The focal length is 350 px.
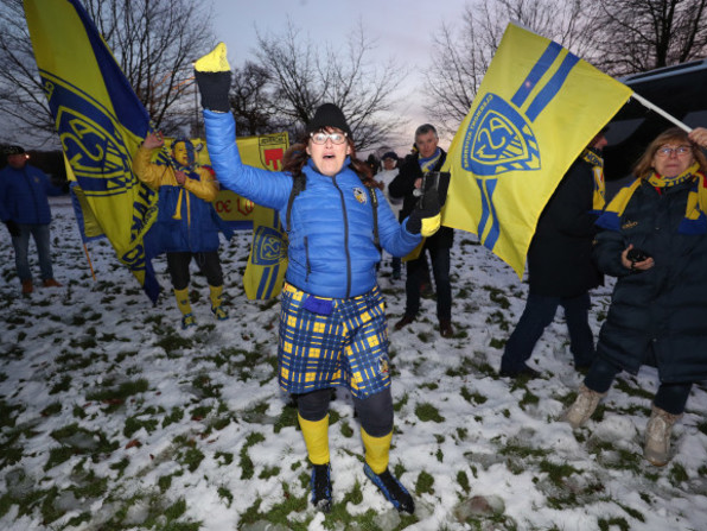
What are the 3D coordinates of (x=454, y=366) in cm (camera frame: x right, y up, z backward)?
(112, -111, -381)

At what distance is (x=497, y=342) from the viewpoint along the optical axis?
166 inches

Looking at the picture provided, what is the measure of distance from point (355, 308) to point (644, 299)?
6.44ft

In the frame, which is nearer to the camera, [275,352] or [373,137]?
[275,352]

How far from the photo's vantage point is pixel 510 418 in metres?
2.98

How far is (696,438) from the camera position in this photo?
2.59 m

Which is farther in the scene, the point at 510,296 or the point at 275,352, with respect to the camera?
the point at 510,296

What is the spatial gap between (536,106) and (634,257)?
117 cm

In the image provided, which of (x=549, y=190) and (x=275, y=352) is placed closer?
(x=549, y=190)

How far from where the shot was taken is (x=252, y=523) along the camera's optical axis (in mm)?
2255

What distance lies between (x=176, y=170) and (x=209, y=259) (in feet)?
4.09

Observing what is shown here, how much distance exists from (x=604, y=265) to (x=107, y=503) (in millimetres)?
3793

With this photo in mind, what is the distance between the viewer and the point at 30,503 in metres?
2.50

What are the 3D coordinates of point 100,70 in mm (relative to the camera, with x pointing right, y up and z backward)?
(-2540, 1957, -3619)

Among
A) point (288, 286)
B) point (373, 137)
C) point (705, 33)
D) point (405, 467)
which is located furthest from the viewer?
point (373, 137)

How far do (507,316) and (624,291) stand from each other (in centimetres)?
266

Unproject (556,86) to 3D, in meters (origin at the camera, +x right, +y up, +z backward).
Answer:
(1.33, 1.17, -2.24)

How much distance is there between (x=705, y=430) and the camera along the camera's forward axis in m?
2.71

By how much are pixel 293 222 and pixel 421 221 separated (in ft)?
2.32

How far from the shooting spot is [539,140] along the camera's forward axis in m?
2.24

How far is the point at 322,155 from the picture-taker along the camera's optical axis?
1.96 meters

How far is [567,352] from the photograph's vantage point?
12.8 ft

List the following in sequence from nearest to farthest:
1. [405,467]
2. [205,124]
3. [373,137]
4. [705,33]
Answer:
[205,124], [405,467], [705,33], [373,137]
